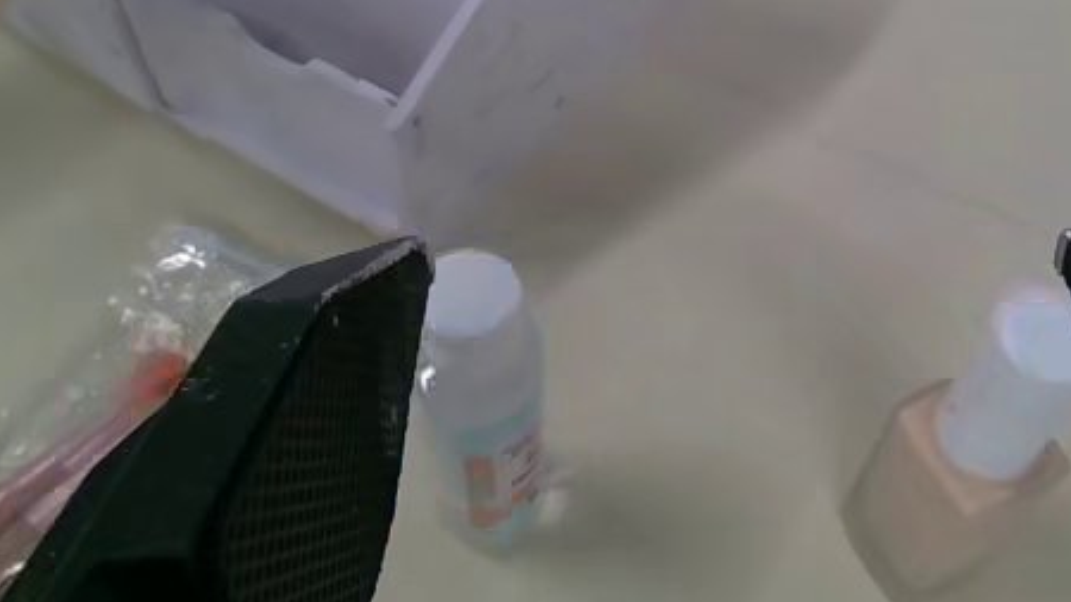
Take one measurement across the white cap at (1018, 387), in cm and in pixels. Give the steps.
Physical span ≈ 2.1 cm
Endpoints: (976, 363), (1067, 415)
Span in pixels = √((1067 - 976)² + (415 - 363)²) = 105 px
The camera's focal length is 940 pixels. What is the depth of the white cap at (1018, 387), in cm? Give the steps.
Distance = focal length × physical span / span in pixels = 940 × 2.1 / 105 = 18.8 cm
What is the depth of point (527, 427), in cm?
21.5
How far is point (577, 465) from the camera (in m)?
0.272
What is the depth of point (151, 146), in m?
0.340
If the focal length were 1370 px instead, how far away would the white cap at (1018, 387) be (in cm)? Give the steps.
Distance = focal length × physical span / span in pixels = 1370 × 2.1 / 105 = 27.4 cm
